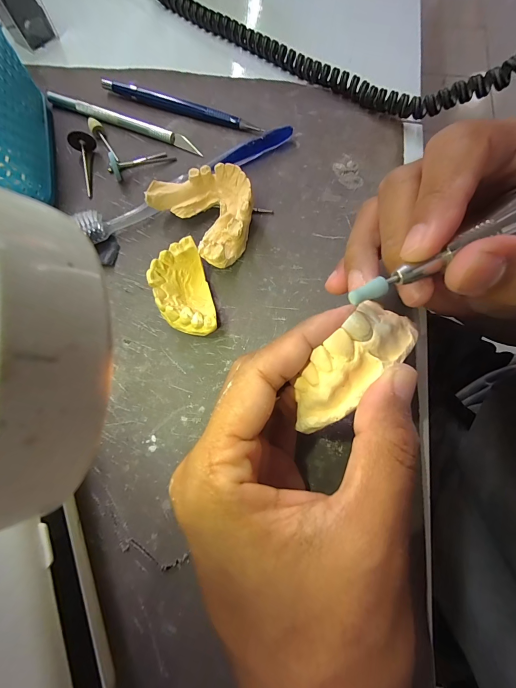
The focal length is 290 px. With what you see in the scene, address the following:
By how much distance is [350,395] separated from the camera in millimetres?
107

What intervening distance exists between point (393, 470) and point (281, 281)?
0.130m

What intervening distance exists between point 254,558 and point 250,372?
0.053 metres

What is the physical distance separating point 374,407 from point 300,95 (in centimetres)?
27.1

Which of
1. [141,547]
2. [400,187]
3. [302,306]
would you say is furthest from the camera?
[302,306]

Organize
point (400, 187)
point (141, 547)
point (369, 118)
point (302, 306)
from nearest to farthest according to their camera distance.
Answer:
point (400, 187)
point (141, 547)
point (302, 306)
point (369, 118)

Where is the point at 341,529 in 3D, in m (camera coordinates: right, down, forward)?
(0.023, 0.052, 0.080)

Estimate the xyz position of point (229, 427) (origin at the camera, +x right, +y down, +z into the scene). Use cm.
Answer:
(-0.9, 2.7, 9.4)

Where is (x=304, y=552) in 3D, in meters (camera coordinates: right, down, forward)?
(0.013, 0.058, 0.080)

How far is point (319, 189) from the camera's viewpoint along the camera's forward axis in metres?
0.209

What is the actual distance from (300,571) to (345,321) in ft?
0.252

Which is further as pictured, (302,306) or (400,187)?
(302,306)

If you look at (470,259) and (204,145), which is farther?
(204,145)

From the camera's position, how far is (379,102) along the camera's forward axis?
225mm

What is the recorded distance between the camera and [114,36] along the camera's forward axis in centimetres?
40.1

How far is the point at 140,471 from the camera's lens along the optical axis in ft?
0.497

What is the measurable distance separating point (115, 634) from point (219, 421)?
0.379 feet

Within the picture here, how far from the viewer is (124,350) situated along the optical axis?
17.2 cm

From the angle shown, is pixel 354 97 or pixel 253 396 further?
pixel 354 97

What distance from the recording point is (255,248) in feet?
0.638

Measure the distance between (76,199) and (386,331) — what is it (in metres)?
0.229

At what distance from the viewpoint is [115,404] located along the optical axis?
16.2cm

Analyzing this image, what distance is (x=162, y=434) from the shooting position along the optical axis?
0.515 ft
